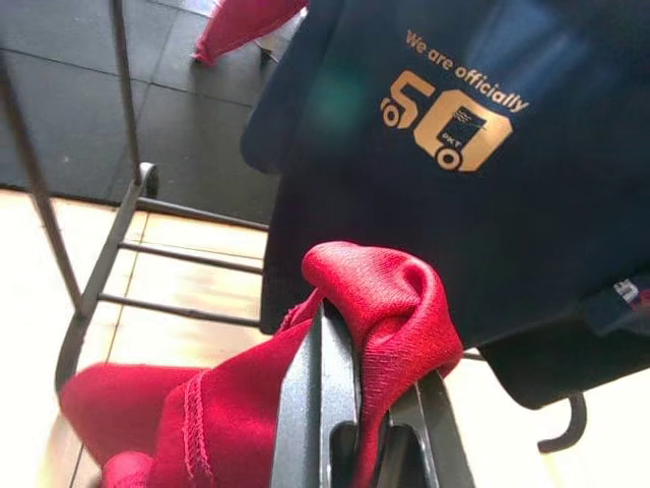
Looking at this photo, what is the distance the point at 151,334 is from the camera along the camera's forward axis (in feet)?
2.577

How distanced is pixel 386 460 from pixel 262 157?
0.459 meters

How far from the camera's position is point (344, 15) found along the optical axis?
351 millimetres

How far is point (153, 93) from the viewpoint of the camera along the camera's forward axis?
1.173m

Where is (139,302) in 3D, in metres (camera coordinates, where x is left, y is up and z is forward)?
(0.353, -0.112, 0.775)

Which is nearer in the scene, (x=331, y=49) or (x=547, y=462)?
(x=331, y=49)

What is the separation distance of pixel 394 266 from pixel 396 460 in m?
0.037

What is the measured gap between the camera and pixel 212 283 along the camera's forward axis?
90.9 cm

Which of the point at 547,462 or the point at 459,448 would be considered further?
the point at 547,462

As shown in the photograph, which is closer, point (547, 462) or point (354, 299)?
point (354, 299)

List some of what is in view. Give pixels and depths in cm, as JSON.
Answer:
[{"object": "red cloth", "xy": [376, 305], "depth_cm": 7.8}]

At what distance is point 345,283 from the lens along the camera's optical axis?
0.281ft

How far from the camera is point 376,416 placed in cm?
6.9

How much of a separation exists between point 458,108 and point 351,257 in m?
0.276

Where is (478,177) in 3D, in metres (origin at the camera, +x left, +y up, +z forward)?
(-0.127, 0.055, 0.343)

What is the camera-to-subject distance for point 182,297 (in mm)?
858

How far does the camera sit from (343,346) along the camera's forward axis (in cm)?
7.7
